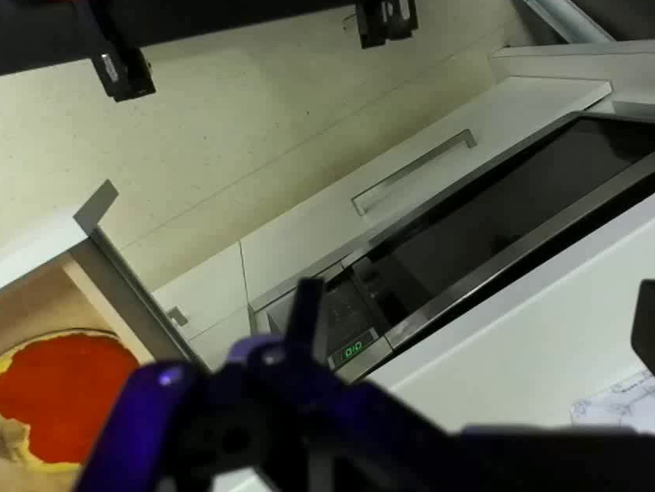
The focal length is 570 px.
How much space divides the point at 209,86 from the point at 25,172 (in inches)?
16.66

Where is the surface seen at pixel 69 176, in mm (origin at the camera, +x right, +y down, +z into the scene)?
(-551, -149, 1276)

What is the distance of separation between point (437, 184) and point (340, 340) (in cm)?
34.3

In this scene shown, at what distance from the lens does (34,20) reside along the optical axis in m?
0.40

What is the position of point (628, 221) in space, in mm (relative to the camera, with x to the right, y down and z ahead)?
(283, -23, 520)

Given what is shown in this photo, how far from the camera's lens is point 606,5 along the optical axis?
3.699ft

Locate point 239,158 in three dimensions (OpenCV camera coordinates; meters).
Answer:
(-0.197, -0.199, 1.322)

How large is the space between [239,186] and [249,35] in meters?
0.33

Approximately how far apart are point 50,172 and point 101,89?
209 mm

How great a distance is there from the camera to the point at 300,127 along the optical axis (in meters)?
1.32

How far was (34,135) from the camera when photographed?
123.6cm

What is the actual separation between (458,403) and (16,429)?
1.529 ft

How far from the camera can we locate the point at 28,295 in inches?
23.33

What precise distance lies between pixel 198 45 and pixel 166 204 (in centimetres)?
35.7

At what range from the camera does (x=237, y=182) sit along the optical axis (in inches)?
52.64

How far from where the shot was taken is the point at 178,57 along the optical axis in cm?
123.1

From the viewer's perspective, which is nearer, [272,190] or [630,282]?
[630,282]

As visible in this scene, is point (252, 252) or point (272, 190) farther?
point (272, 190)

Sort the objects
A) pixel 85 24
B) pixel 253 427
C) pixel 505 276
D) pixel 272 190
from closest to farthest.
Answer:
pixel 253 427
pixel 85 24
pixel 505 276
pixel 272 190

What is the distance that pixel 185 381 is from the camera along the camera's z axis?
0.11m

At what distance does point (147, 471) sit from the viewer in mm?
87

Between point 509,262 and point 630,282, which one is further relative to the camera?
point 509,262

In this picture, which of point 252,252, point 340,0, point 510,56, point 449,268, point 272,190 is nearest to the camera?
point 340,0
